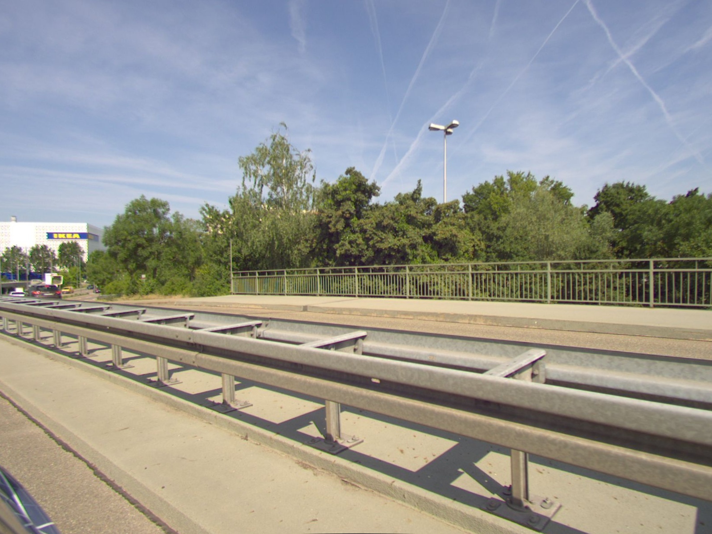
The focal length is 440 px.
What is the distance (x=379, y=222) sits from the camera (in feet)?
58.5

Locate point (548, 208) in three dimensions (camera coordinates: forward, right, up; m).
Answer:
(37.64, 16.37, 4.88)

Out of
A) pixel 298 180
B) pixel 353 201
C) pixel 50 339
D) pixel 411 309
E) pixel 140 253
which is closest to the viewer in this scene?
pixel 50 339

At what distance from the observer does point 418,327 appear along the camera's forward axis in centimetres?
1052

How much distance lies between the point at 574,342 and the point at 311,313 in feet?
28.6

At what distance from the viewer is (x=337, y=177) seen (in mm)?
19492

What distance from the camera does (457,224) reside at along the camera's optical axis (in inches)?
725

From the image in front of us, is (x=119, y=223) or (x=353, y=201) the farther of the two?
(x=119, y=223)

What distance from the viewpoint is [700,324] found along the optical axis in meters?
8.17

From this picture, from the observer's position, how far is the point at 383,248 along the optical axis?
17161 mm

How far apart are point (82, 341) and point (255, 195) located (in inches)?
574

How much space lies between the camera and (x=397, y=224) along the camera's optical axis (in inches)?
700

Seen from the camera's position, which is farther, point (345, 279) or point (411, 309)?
point (345, 279)

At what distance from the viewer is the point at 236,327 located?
1127cm

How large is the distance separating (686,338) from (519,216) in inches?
1287

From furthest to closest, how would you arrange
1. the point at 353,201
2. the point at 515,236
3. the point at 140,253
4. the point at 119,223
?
the point at 119,223 → the point at 140,253 → the point at 515,236 → the point at 353,201

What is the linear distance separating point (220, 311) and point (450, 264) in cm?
909

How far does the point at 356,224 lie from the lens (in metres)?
18.5

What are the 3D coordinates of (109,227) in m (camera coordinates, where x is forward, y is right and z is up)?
(33.81, -18.65, 2.89)

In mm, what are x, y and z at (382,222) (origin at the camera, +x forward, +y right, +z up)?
(17777, 1044, 1745)

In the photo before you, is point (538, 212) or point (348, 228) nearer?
point (348, 228)

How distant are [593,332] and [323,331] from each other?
5.72m

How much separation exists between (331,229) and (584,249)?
25128 mm
